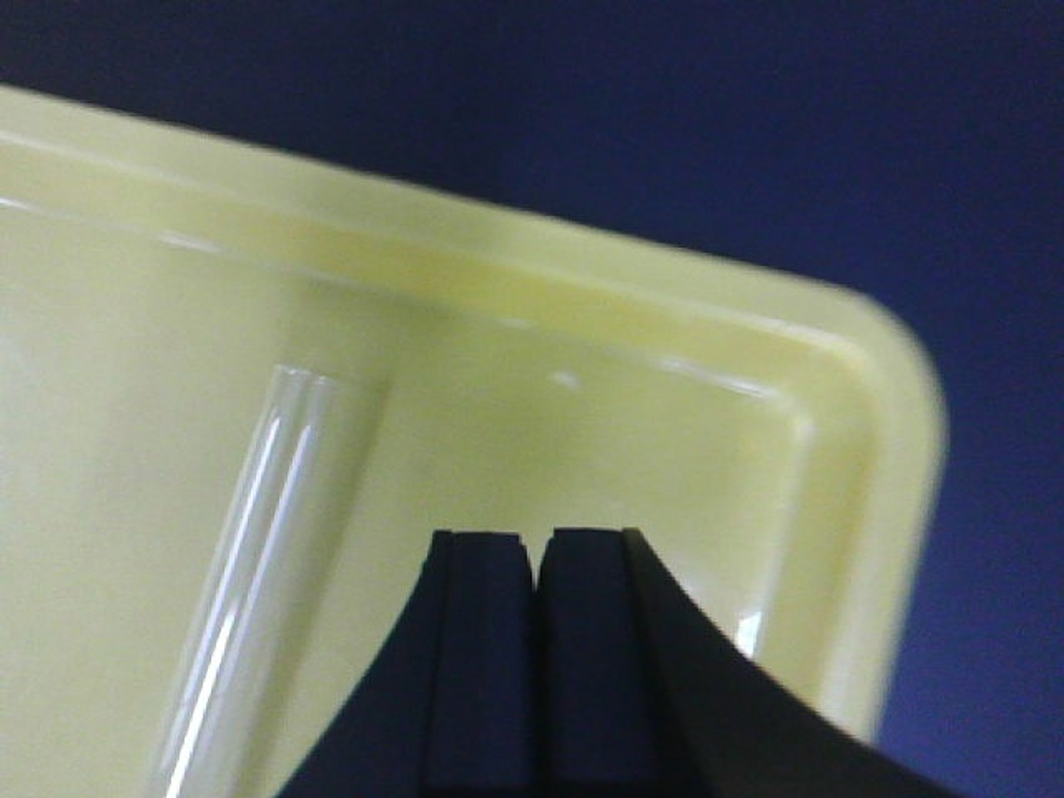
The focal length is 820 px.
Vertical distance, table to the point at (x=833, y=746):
16.8cm
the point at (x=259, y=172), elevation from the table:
3.0cm
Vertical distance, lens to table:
24.1cm
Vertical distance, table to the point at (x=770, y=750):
16.9cm
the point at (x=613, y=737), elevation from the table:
16.0cm
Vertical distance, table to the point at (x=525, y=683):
16.0cm
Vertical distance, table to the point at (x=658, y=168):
0.0cm
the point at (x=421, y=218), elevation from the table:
3.0cm
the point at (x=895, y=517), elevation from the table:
3.0cm
